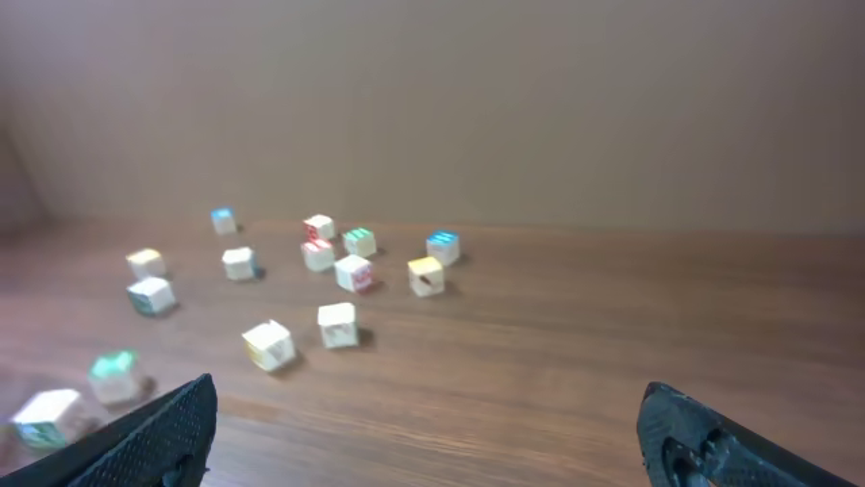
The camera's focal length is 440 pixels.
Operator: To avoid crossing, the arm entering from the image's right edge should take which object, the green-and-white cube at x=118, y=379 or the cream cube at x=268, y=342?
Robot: The cream cube
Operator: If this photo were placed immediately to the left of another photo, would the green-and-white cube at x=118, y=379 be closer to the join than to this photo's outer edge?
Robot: No
